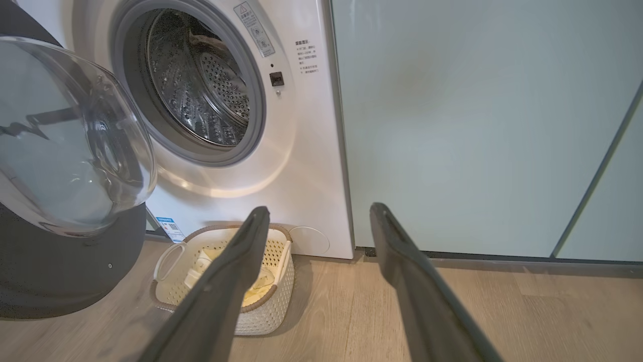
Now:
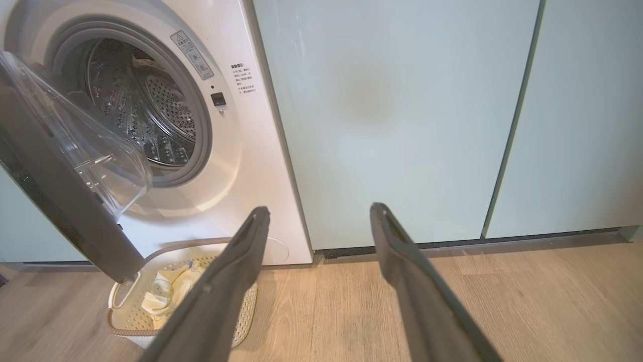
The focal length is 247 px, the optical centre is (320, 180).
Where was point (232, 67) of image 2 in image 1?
[296, 44]
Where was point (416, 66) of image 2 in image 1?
[511, 50]
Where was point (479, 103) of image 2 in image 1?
[582, 101]
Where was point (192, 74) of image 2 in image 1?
[252, 50]
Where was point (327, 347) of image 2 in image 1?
[364, 351]
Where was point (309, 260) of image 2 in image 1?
[350, 256]
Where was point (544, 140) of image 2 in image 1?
out of view
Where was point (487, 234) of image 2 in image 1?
[559, 253]
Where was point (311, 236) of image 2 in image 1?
[355, 230]
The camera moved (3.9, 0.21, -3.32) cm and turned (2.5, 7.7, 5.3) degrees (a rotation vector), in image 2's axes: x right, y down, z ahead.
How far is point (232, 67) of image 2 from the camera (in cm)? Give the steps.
Match in image 1: (296, 44)
Lens distortion: small
Corrected for the turn = (296, 44) rotated by (-2.5, -7.7, -5.3) degrees = (251, 59)
Parallax in x = 251 - 232 = 19 px
Pixels from centre = 251 - 320 = -69 px
Depth = (focal length · move right - pixels from centre · move ahead) / parallax = (247 · 3.9 - (-69) · (-3.32)) / 19 = (963.3 - 229.08) / 19 = 734.22 / 19 = 38.6 cm
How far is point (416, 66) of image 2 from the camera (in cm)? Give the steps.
Match in image 1: (511, 50)
Lens distortion: too large to triangulate
Estimated depth ≈ 37.2 cm
